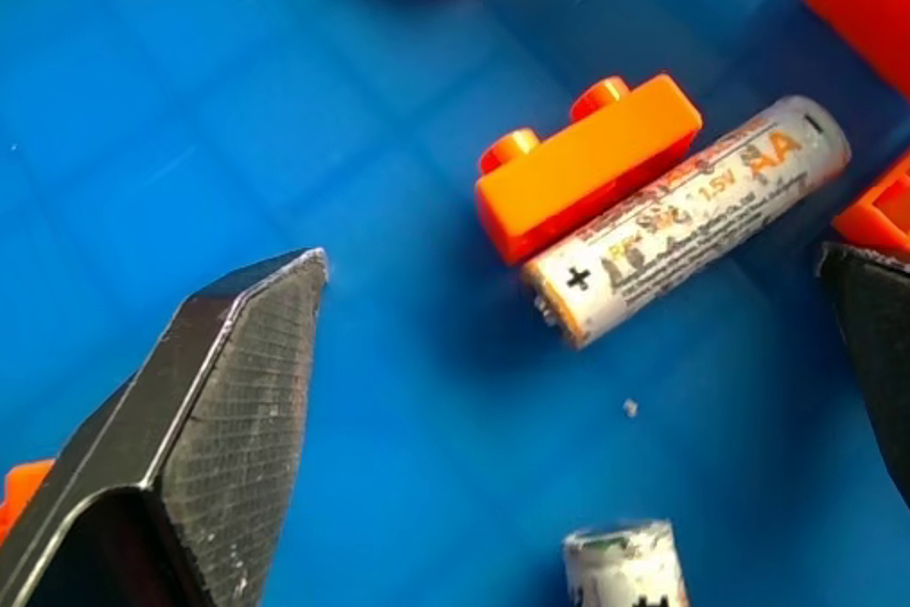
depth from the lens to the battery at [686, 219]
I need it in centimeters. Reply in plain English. Estimated at 9.8 centimeters.
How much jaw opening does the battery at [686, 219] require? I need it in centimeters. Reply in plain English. Looks like 1.4 centimeters.
